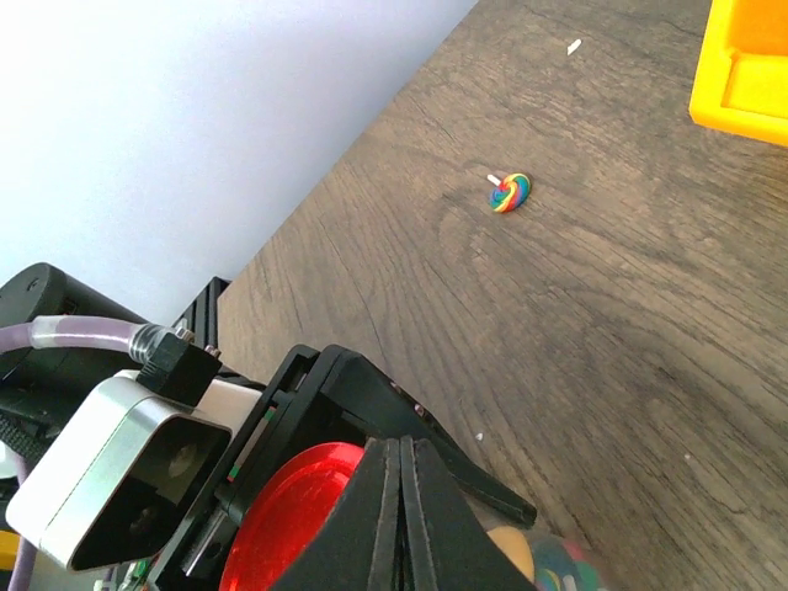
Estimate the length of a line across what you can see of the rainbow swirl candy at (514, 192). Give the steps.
Actual size ≈ 2.6 cm
Opposite edges: (490, 194), (530, 191)
Size in the image = √((530 - 490)² + (194 - 191)²) = 40 px
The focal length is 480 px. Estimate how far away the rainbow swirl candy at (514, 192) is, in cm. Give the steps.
Distance = focal length · actual size / size in the image = 480 · 2.6 / 40 = 31.2 cm
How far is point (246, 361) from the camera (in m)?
0.453
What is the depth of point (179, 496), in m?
0.140
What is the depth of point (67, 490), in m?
0.115
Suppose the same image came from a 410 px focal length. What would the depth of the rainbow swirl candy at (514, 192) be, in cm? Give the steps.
Distance = focal length · actual size / size in the image = 410 · 2.6 / 40 = 26.6 cm
